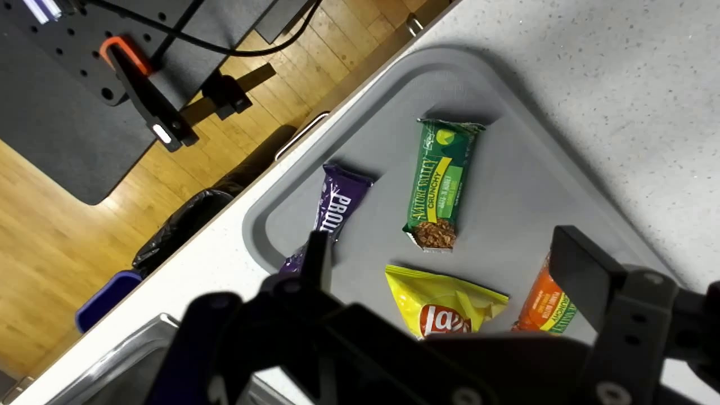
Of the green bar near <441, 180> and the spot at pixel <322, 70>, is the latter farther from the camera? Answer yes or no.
Yes.
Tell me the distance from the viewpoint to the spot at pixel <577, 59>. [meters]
Around 0.310 m.
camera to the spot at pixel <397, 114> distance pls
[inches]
Around 13.8 in.
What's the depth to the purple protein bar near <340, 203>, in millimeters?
Around 382 mm.
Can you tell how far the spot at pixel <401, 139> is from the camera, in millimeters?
Around 363 mm.
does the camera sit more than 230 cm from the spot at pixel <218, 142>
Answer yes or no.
No.
